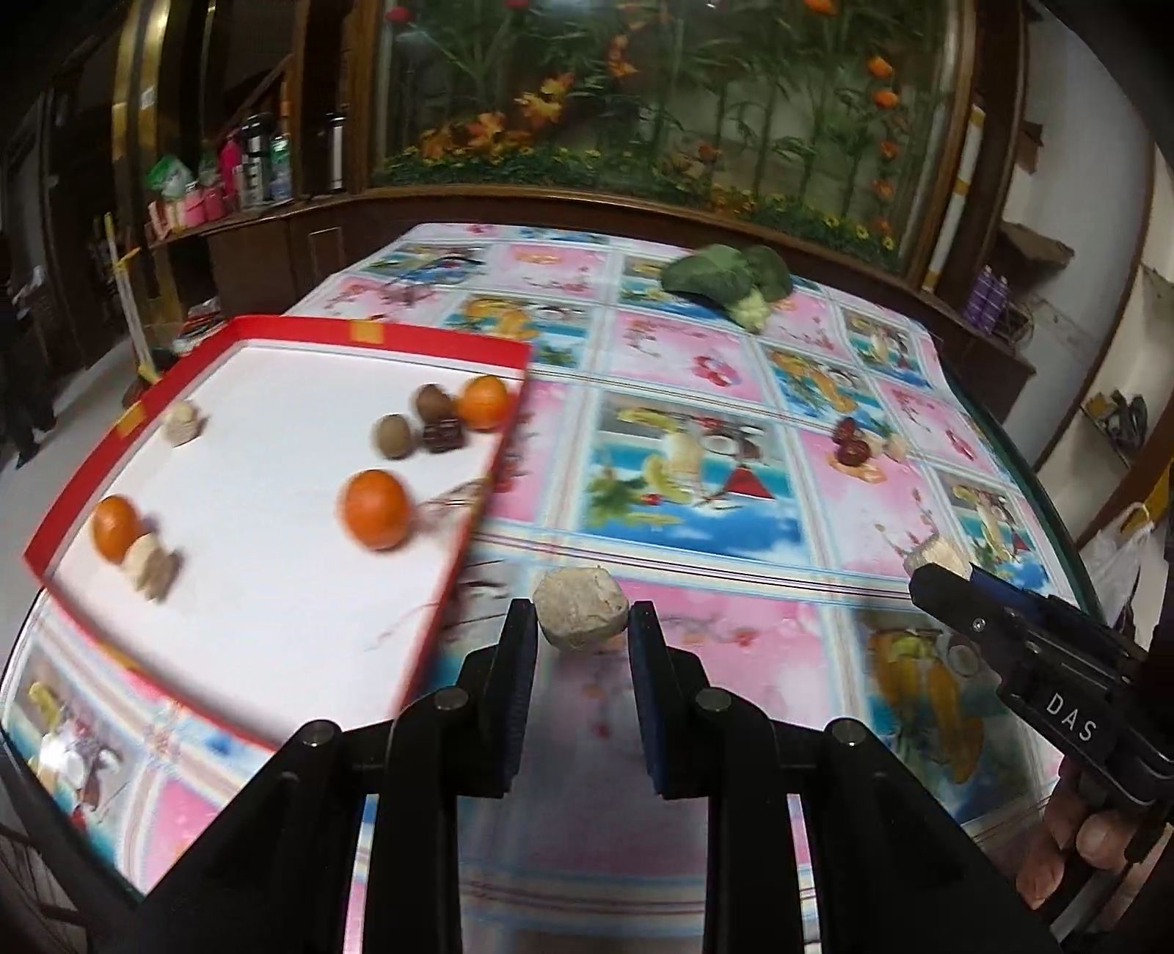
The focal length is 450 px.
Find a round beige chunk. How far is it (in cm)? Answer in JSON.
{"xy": [579, 607], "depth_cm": 12.0}
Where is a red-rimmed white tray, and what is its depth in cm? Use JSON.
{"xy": [257, 587], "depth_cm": 15.7}
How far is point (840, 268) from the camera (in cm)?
104.0
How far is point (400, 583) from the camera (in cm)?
17.5
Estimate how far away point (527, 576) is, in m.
0.193
